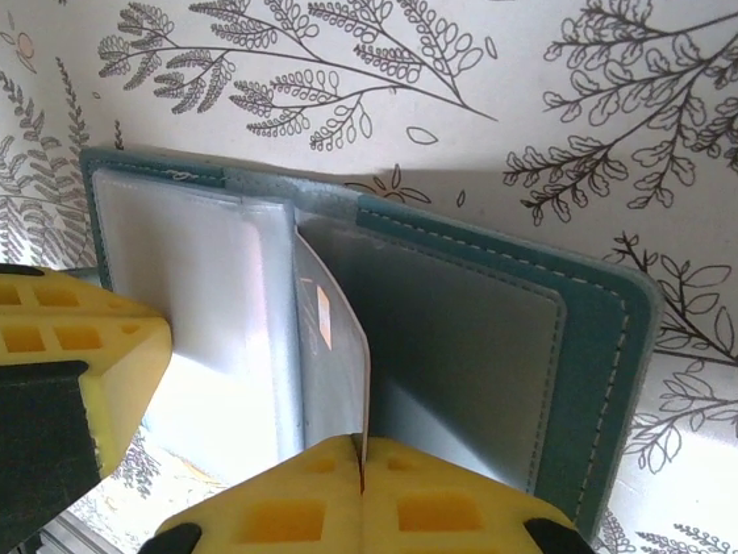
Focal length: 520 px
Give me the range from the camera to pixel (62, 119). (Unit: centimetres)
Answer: ~16 cm
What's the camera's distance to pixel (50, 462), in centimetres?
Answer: ~11 cm
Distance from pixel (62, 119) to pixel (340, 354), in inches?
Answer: ~5 in
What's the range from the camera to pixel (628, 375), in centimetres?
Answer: ~9 cm
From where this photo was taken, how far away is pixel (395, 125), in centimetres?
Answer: ~10 cm
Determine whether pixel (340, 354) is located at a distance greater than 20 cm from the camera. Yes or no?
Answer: no
